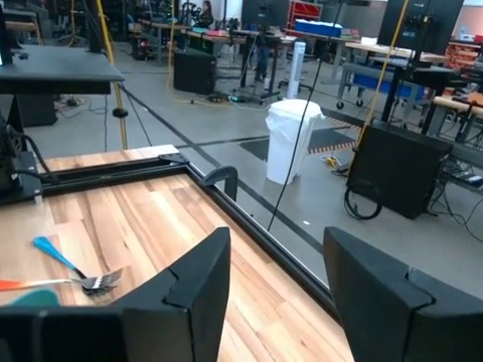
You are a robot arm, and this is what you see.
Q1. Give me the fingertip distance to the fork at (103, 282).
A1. 17.0 in

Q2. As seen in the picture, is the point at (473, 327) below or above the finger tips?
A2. below

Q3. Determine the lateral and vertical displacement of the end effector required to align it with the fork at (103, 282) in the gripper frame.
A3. 8.7 in to the left, 9.4 in down

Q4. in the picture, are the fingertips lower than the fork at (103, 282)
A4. no

